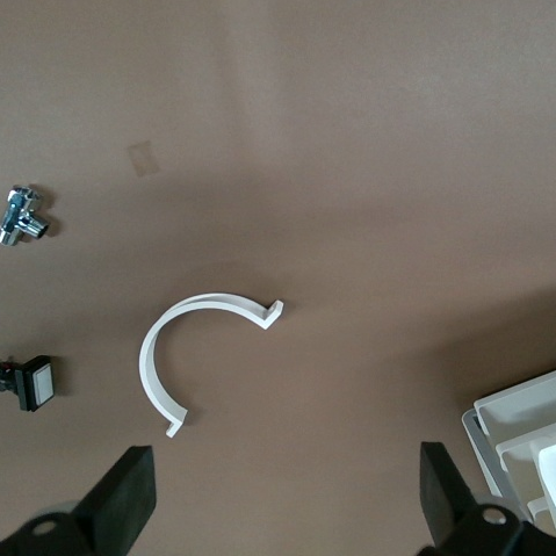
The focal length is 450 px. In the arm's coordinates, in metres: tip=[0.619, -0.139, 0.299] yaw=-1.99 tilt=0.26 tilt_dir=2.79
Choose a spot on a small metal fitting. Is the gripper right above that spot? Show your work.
Small metal fitting: at (23, 218)
Going straight down, the gripper lands at: (301, 242)
Gap right in the image ≈ -0.263 m
Gap up in the image ≈ 0.033 m
Image right, in the arm's axes = (cos(yaw), sin(yaw)) = (cos(-1.99), sin(-1.99)) = (-0.407, -0.913)
Image up, in the arm's axes = (-sin(yaw), cos(yaw)) = (0.913, -0.407)
Move = gap right × image right + gap up × image up = -0.263 × (-0.407, -0.913) + 0.033 × (0.913, -0.407) = (0.137, 0.227) m
Target = tip + move = (0.619, -0.139) + (0.137, 0.227) = (0.756, 0.088) m
Distance to move = √(0.137² + 0.227²) = 0.265 m
Lined up (within 0.02 m)? 0.265 ≥ 0.02, so no
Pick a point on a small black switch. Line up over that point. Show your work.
Small black switch: at (24, 383)
Going straight down, the gripper lands at: (301, 242)
Gap right in the image ≈ -0.289 m
Gap up in the image ≈ -0.134 m
Image right, in the arm's axes = (cos(yaw), sin(yaw)) = (cos(-1.99), sin(-1.99)) = (-0.407, -0.913)
Image up, in the arm's axes = (-sin(yaw), cos(yaw)) = (0.913, -0.407)
Move = gap right × image right + gap up × image up = -0.289 × (-0.407, -0.913) + (-0.134) × (0.913, -0.407) = (-0.005, 0.318) m
Target = tip + move = (0.619, -0.139) + (-0.005, 0.318) = (0.614, 0.179) m
Distance to move = √((-0.005)² + 0.318²) = 0.318 m
Already lined up (within 0.02 m)? 0.318 ≥ 0.02, so no
